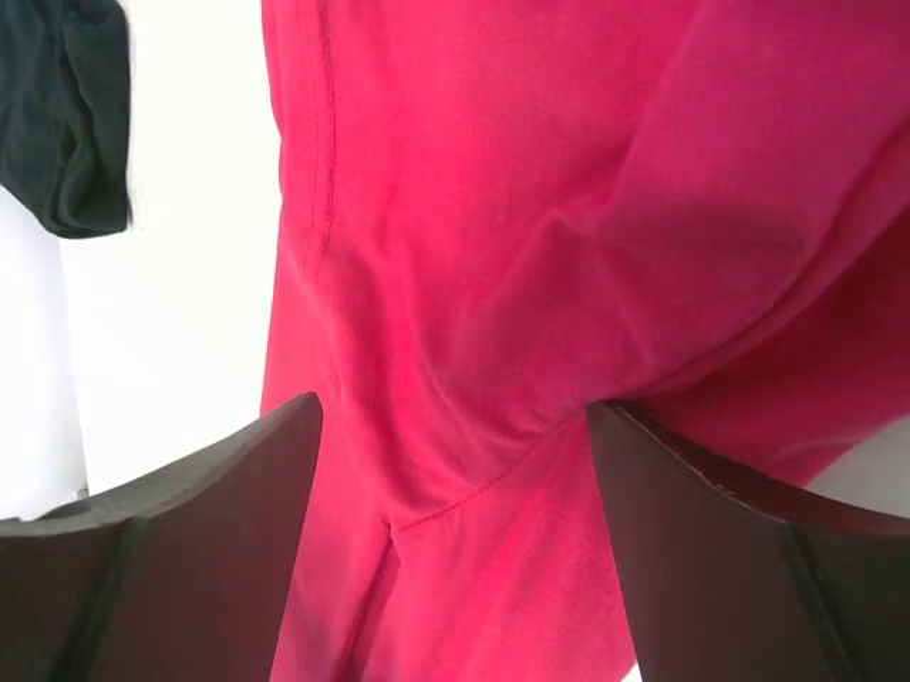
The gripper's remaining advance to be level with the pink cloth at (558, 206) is 2.9 cm.
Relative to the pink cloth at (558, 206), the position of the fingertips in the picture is lower.
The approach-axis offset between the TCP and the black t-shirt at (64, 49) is 28.6 cm.
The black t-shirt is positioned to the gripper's left.
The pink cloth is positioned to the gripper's right.
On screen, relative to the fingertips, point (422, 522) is lower.
